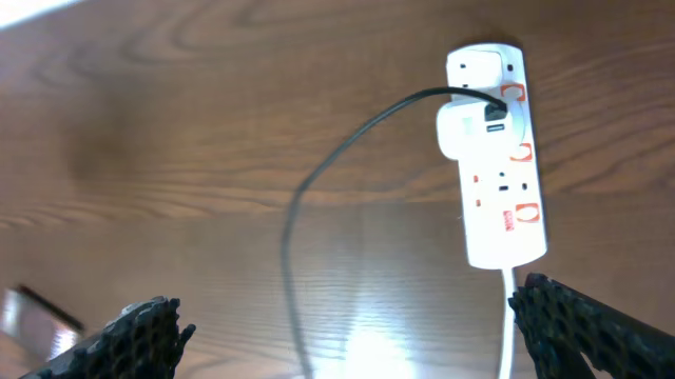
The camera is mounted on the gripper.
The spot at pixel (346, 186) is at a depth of 0.380 m.
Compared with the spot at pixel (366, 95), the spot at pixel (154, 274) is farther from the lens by 0.088 m.
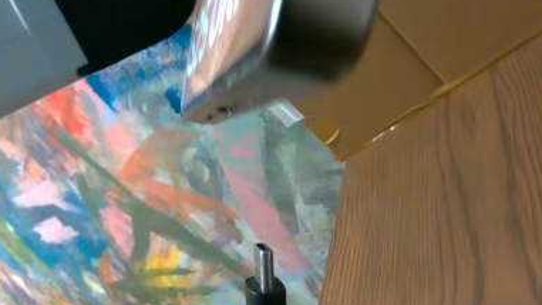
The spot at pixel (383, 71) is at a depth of 0.701 m.
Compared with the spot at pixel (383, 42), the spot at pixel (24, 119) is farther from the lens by 0.305 m.
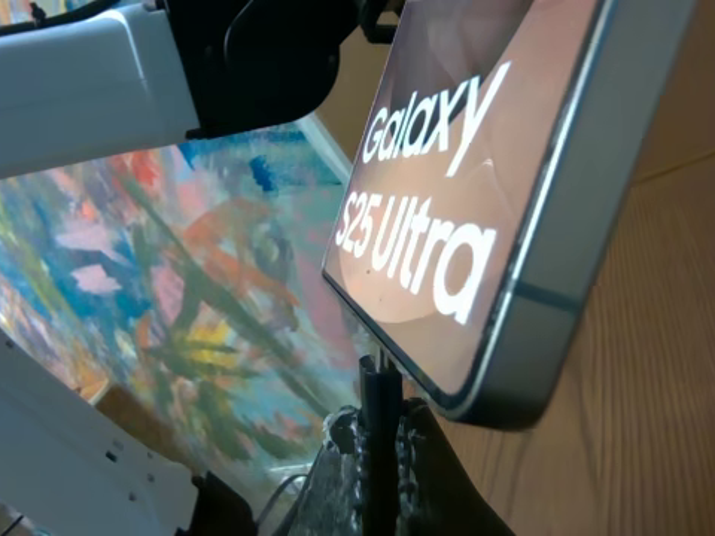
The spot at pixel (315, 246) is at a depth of 0.899 m.
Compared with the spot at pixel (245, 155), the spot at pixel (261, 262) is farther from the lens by 0.137 m.
